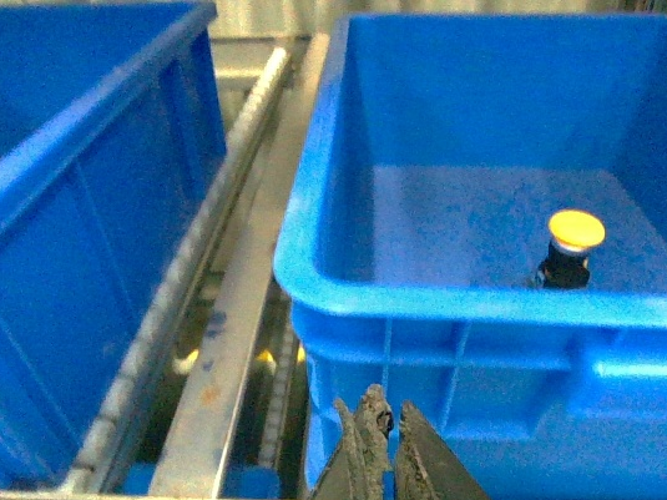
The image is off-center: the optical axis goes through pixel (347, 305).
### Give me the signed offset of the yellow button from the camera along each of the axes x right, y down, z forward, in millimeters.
(170, -56, 368)

